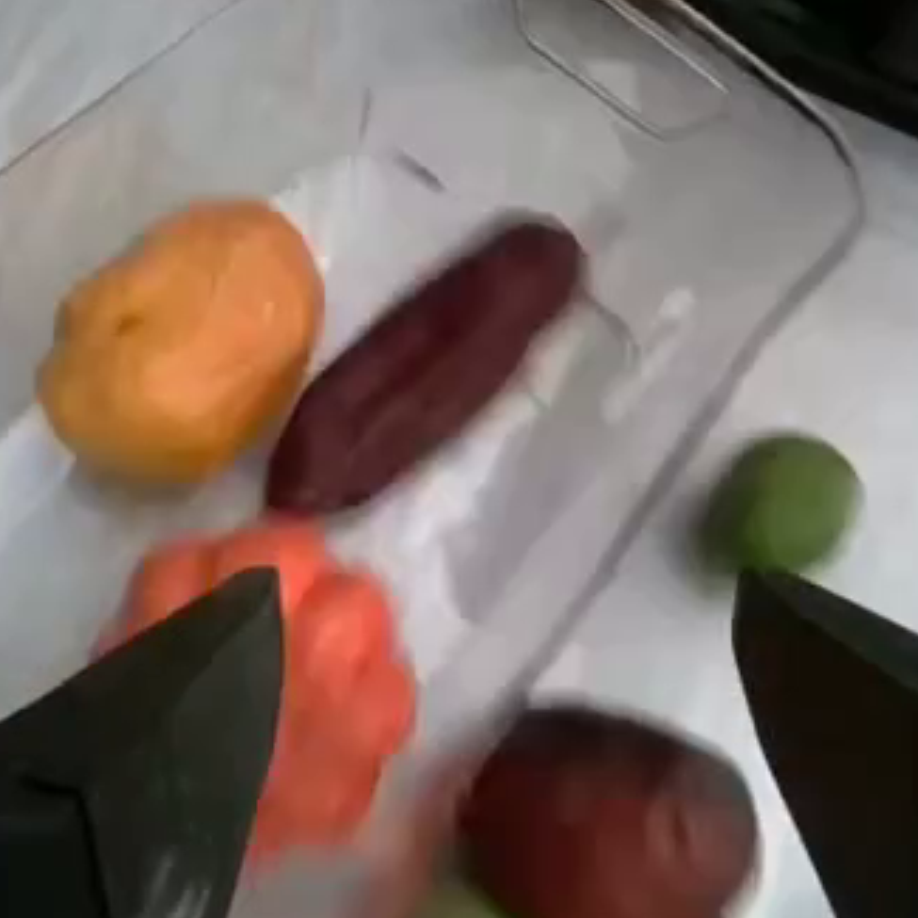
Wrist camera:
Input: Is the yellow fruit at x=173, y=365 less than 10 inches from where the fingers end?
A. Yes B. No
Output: A
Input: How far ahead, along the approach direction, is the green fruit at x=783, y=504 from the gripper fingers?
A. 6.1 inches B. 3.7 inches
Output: A
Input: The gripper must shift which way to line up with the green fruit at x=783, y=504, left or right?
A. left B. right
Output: B
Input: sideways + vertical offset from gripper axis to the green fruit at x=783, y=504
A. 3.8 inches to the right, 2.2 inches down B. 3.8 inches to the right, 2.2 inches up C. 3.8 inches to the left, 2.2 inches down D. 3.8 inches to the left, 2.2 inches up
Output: A
